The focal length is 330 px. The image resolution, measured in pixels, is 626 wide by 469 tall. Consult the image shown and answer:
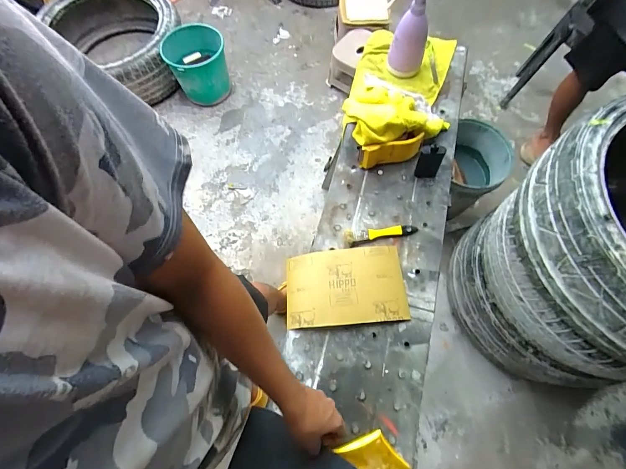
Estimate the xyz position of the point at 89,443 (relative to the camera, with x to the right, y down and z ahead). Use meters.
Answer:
(-0.145, 0.135, 0.216)

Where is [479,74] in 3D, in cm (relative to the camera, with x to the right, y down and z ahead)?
(89.4, -86.1, 172.5)

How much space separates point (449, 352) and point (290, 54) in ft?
5.332

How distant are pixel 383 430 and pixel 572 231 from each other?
0.539 m

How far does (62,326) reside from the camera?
0.159 metres

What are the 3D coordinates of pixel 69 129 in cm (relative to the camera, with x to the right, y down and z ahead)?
(-11.8, -5.1, 15.8)

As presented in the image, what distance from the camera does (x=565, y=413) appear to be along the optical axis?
1.116m

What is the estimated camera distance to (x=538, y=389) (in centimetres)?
115.8

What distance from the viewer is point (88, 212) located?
0.593 ft

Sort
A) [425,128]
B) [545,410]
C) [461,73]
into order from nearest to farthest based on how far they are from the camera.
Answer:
[425,128] → [461,73] → [545,410]

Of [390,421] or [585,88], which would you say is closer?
[390,421]

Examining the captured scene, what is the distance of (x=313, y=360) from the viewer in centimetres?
57.7

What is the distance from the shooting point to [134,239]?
0.718 ft

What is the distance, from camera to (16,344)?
141 mm

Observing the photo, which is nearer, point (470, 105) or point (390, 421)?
point (390, 421)

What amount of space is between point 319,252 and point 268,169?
945 millimetres

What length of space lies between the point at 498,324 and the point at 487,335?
0.071 meters

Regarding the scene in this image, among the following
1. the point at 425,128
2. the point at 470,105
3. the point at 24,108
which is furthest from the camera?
the point at 470,105

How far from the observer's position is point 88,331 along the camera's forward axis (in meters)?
0.178

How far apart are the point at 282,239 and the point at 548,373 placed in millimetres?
996

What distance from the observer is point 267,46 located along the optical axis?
1725 millimetres

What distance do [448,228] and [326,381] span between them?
1034 mm

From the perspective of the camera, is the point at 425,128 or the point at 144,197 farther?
the point at 425,128
